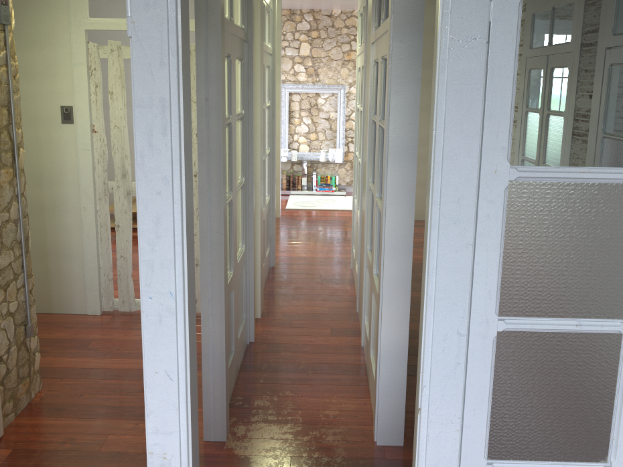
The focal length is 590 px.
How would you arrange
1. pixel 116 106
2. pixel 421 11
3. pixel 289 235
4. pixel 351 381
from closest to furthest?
1. pixel 421 11
2. pixel 351 381
3. pixel 116 106
4. pixel 289 235

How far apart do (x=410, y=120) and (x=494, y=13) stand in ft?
4.06

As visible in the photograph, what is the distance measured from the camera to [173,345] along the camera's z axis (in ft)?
5.61

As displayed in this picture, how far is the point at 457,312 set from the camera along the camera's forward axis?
1.66 m

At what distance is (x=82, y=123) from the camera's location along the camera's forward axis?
14.3 ft

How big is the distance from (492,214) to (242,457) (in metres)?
2.01

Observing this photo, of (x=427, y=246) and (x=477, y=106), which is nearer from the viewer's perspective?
(x=477, y=106)

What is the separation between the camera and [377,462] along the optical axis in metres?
2.99

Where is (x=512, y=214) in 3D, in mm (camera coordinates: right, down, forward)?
(550, -52, 1618)

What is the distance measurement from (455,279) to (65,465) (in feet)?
7.44

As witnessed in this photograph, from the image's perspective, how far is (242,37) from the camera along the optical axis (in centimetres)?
353

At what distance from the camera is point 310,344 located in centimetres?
428

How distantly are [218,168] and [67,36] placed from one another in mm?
2255

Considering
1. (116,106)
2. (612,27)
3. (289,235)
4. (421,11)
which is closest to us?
(612,27)

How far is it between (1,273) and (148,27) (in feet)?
7.03

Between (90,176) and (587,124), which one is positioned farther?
(90,176)

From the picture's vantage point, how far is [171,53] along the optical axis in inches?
59.8

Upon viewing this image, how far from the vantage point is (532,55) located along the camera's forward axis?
4.96 ft

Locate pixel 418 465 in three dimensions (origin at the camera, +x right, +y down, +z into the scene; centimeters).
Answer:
(32, 68, 180)

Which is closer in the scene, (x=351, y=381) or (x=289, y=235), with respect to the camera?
(x=351, y=381)

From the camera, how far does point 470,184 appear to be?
62.0 inches

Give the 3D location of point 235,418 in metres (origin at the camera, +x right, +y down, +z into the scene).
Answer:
(-0.42, 1.02, 3.35)

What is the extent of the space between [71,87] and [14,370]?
210cm
